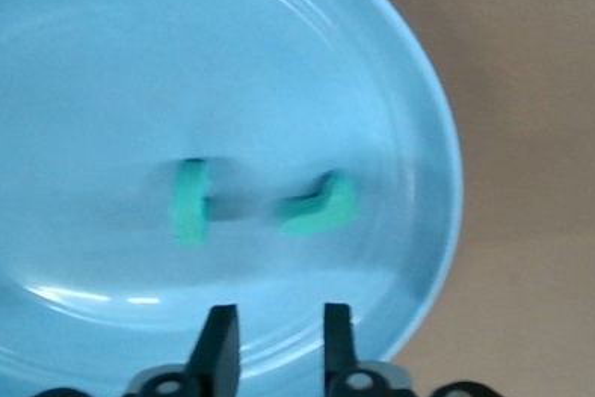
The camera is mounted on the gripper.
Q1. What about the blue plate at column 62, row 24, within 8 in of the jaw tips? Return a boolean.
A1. True

